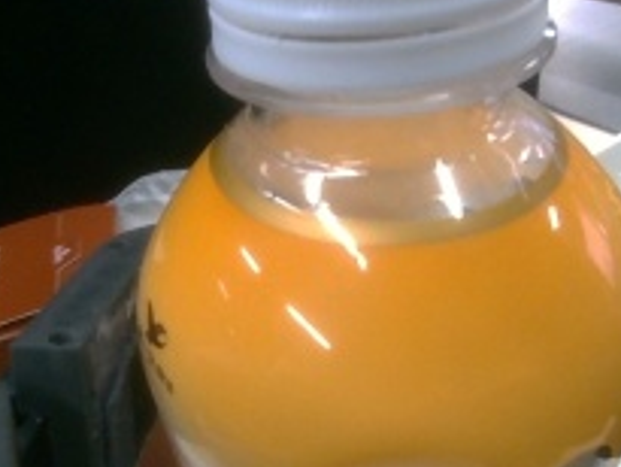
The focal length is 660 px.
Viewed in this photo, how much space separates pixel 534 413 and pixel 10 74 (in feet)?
3.629

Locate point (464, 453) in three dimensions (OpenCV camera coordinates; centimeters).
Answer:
(1.5, 2.1, 6.2)

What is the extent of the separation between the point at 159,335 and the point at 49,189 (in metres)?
1.154

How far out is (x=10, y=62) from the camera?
1.011 meters

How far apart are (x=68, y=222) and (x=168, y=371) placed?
14.0cm

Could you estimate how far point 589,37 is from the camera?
243.4cm

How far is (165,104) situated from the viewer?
1.217 metres

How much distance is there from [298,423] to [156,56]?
1174 mm

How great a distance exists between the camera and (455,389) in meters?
0.061

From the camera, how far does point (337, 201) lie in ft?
0.213

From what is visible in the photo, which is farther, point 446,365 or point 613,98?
point 613,98

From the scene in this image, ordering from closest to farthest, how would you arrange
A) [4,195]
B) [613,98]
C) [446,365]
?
1. [446,365]
2. [4,195]
3. [613,98]

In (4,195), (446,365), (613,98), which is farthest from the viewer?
(613,98)

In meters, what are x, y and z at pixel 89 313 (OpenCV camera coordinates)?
(-0.026, 0.009, 0.076)

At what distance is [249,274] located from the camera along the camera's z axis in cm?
6.7

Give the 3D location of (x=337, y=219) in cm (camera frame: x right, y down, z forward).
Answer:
(0.3, -0.1, 6.5)

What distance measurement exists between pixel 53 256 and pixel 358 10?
153 mm

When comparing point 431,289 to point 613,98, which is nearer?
point 431,289

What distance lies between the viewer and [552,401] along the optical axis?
64 millimetres

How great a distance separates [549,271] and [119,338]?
0.164 feet

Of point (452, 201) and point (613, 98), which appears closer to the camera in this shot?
point (452, 201)

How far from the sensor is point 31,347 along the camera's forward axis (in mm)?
69

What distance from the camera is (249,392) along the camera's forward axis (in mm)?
65
